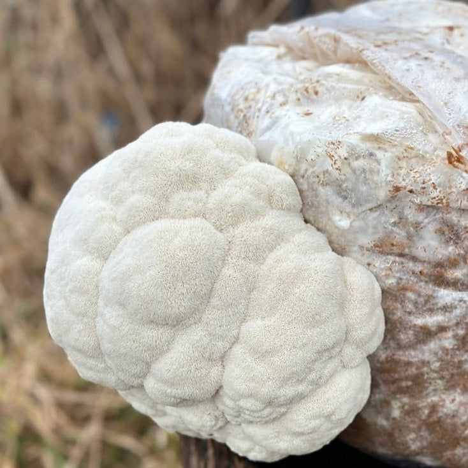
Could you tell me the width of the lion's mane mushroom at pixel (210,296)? 6.5 inches.
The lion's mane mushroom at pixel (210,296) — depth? 16.4 inches.
